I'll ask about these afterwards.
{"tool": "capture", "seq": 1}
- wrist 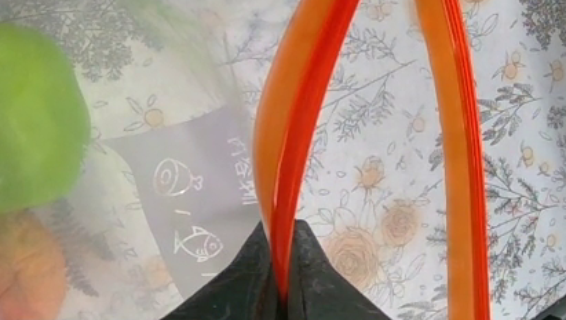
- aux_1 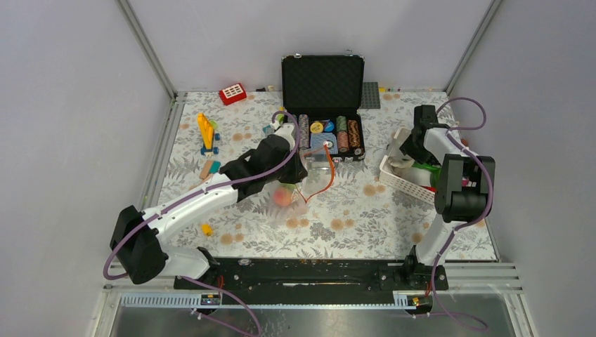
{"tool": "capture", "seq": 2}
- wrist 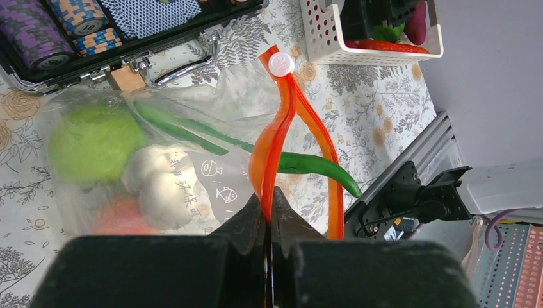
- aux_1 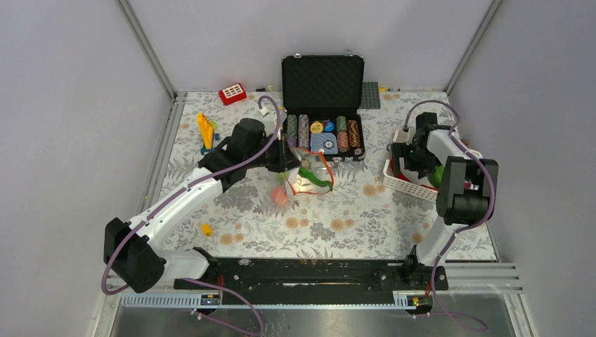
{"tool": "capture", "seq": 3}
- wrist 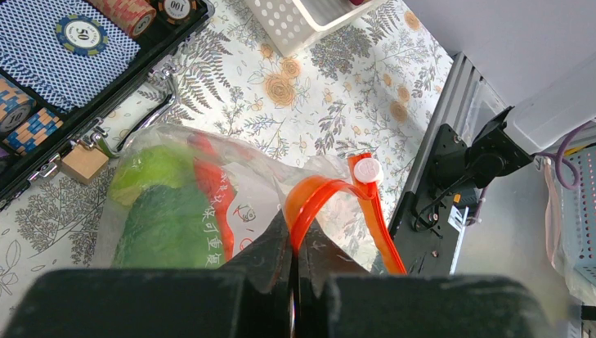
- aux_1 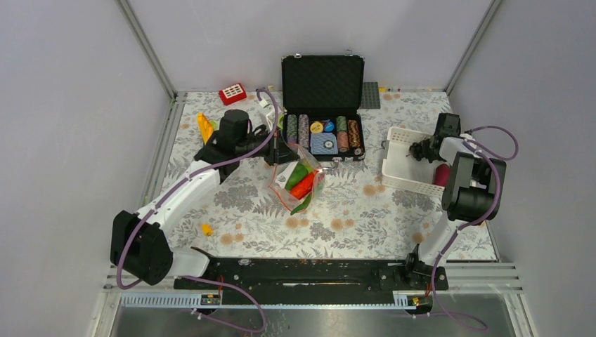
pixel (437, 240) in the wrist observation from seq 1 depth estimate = 39 centimeters
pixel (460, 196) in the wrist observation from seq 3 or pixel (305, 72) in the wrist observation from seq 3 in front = pixel (305, 72) in the wrist observation from seq 3
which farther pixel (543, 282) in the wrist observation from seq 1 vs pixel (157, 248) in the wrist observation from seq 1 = pixel (543, 282) in the wrist observation from seq 1
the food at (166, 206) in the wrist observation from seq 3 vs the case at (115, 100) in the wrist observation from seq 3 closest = the food
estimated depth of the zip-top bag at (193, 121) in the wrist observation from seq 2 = 34 centimeters
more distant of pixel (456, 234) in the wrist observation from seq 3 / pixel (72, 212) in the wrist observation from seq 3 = pixel (456, 234) in the wrist observation from seq 3
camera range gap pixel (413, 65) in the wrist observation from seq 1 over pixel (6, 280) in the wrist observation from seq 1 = 10 centimeters
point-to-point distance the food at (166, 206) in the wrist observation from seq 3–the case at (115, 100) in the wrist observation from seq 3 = 13 centimeters
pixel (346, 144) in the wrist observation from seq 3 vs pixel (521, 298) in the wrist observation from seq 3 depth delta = 46 centimeters
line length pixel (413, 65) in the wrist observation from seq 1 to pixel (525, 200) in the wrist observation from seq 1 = 13 centimeters
